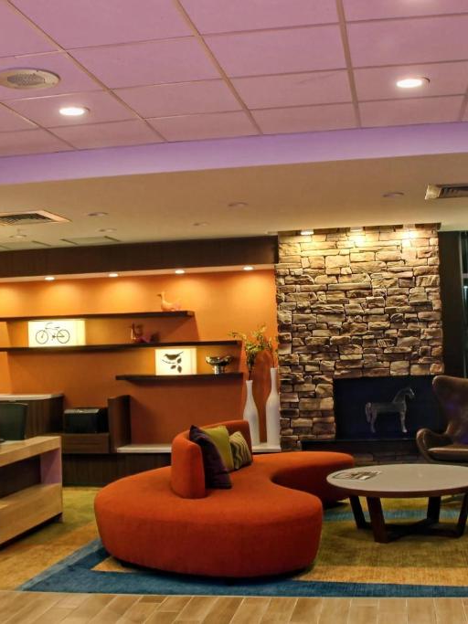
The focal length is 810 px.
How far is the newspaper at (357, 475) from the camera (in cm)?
579.7
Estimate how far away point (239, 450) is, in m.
6.562
